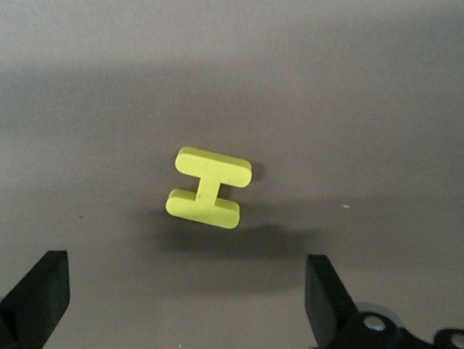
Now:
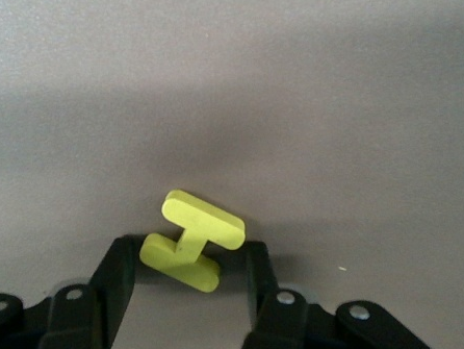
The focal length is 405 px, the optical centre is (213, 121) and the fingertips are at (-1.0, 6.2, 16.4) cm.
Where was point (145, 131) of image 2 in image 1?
[155, 100]
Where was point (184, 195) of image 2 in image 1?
[195, 150]
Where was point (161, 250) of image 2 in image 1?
[183, 201]
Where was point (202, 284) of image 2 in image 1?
[224, 223]
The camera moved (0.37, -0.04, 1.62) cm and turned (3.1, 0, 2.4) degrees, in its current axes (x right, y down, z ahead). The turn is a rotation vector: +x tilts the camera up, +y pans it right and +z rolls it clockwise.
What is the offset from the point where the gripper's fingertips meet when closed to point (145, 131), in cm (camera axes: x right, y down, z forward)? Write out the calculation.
Same point in image 1: (155, 100)
Lens distortion: too large to triangulate
Depth ≈ 14.5 cm
Right of the camera = (x − centre x) × depth / focal length = (145 − 213) × 14.5 / 405 = -2.4 cm
Down from the camera = (y − centre y) × depth / focal length = (131 − 121) × 14.5 / 405 = 0.4 cm
From the fingertips = (right, down, depth) − fingertips = (-2.4, 0.4, 14.5) − (-1.0, 6.2, 16.4) = (-1.4, -5.8, -1.9) cm
Between the fingers? no
